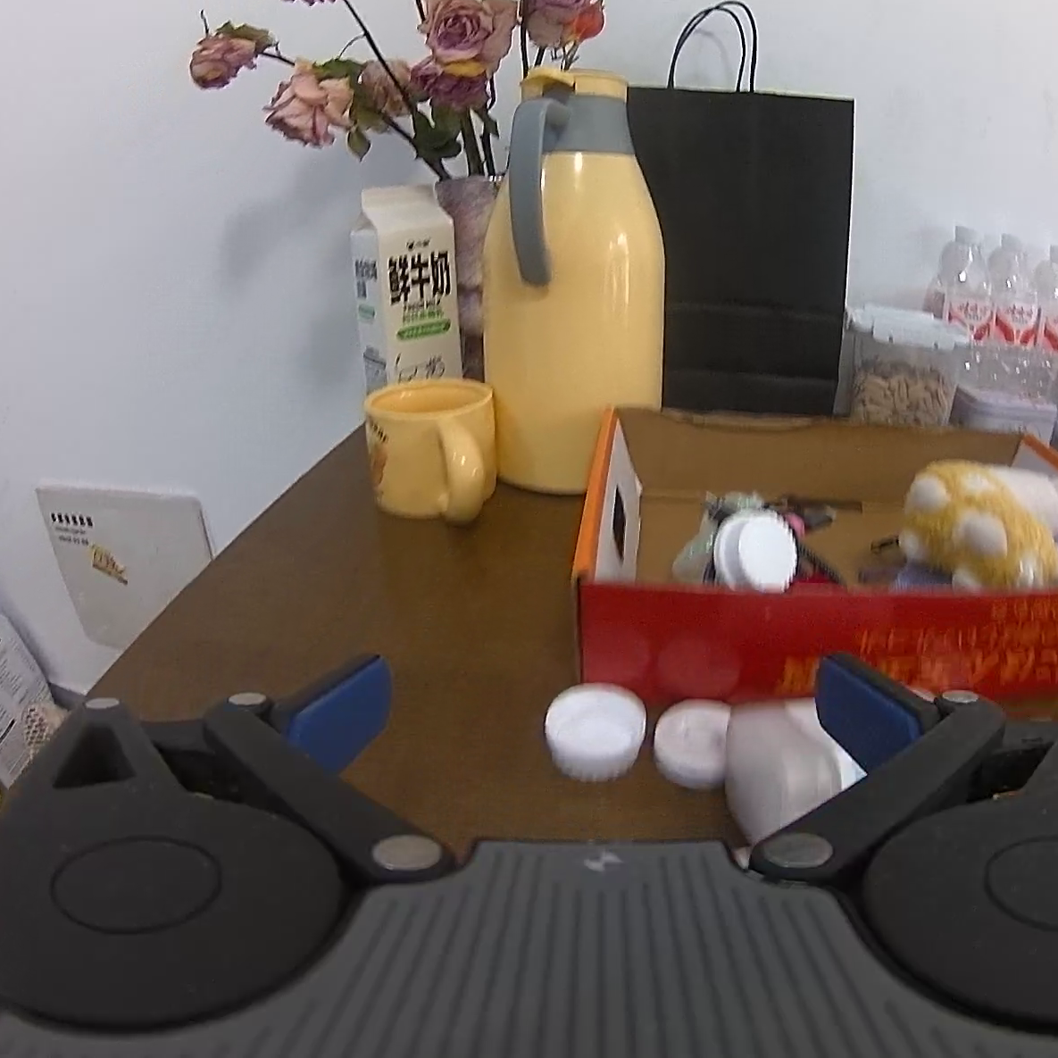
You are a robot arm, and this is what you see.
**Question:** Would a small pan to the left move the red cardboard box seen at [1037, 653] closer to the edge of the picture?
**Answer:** yes

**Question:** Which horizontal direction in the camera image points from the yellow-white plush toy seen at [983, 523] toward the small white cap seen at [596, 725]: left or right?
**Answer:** left

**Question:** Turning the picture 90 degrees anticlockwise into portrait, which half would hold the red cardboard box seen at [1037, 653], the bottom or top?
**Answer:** top

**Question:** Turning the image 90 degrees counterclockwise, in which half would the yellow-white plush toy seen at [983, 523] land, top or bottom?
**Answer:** top

